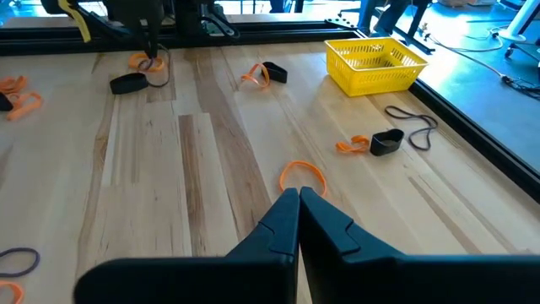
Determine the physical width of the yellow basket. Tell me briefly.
Around 167 millimeters across.
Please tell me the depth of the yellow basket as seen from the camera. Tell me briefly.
435 millimeters.
